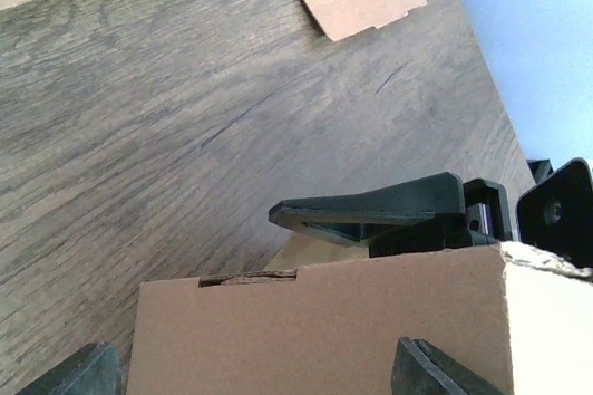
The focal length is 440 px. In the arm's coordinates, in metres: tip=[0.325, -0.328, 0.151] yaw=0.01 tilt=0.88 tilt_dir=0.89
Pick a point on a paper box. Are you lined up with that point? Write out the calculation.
Paper box: pixel (261, 371)
Going straight down, the gripper lands at: (74, 331)
Gap right in the picture ≈ 0.028 m
Gap up in the picture ≈ -0.008 m
Picture right, in the arm's axes = (cos(yaw), sin(yaw)) = (cos(0.01), sin(0.01)) = (1.000, 0.010)
Picture up, in the arm's axes = (-sin(yaw), cos(yaw)) = (-0.010, 1.000)
Move = gap right * picture right + gap up * picture up = 0.028 * (1.000, 0.010) + (-0.008) * (-0.010, 1.000) = (0.028, -0.008) m
New position = tip + move = (0.325, -0.328) + (0.028, -0.008) = (0.353, -0.336) m
Distance to move = sqrt(0.028^2 + (-0.008)^2) = 0.029 m
Lined up (within 0.02 m)? 0.029 >= 0.02, so no
